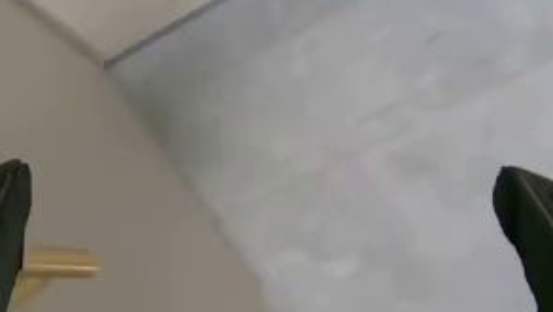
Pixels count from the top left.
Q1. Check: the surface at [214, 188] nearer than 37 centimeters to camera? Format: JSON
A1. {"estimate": false}

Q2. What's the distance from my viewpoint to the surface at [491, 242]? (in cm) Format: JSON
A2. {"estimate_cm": 77.9}

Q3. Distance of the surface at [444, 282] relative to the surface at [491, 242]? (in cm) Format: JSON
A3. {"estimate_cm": 7.5}

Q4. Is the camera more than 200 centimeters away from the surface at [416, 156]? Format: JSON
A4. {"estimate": false}

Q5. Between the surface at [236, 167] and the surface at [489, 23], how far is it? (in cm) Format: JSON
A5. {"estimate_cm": 37.4}

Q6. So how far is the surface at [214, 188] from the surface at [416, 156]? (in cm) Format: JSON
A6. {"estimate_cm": 26.9}

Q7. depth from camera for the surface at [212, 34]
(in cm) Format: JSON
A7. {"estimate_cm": 87.3}

